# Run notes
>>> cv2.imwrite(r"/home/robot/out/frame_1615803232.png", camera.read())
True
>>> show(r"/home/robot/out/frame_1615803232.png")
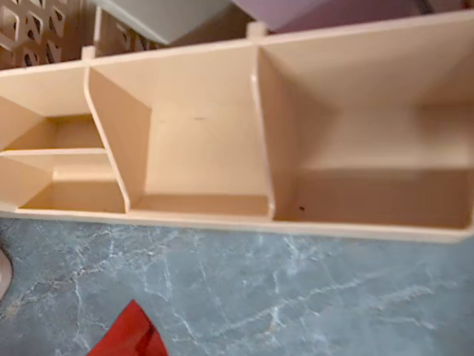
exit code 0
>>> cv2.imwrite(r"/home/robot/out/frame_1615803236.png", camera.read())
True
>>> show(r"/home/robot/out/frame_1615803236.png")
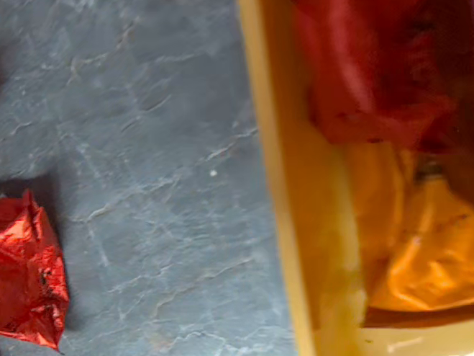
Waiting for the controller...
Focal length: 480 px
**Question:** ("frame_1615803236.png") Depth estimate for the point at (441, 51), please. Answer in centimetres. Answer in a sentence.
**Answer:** The point at (441, 51) appears at a camera distance of 17.6 centimetres.

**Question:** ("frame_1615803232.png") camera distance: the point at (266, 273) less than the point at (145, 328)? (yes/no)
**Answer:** no

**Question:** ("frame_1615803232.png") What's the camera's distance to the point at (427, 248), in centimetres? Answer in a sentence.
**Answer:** In camera coordinates, the point at (427, 248) has a depth of 26.2 centimetres.

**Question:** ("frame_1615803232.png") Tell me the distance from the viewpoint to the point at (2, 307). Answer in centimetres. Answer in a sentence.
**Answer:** Looking through the camera, the point at (2, 307) is about 33.6 centimetres away.

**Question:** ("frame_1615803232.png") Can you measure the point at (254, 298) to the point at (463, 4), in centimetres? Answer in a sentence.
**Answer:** A string stretched from the point at (254, 298) to the point at (463, 4) would measure 15.8 centimetres.

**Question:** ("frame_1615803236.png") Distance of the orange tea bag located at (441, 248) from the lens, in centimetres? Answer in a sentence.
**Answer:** The estimated depth of the orange tea bag located at (441, 248) from the camera is 17.5 centimetres.

